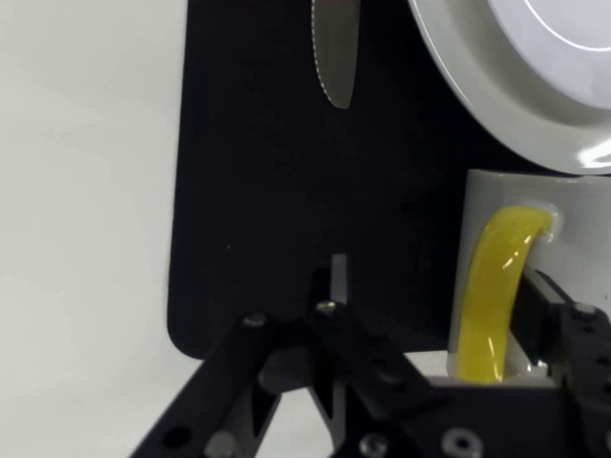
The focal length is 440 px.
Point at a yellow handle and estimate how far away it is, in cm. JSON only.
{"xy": [492, 298], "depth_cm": 16.4}
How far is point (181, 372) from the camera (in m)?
0.19
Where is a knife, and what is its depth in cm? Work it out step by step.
Pixel: (336, 54)
Edges: (313, 53), (356, 53)
Apparent size = 356 - 313 = 43 px
Actual size ~ 1.9 cm
Depth = focal length * actual size / apparent size = 440 * 1.9 / 43 = 19.4 cm
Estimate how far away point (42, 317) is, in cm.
16.6
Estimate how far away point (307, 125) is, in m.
0.19
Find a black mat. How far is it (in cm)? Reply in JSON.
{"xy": [295, 177], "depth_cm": 19.1}
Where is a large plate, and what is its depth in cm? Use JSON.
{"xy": [571, 141], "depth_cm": 21.2}
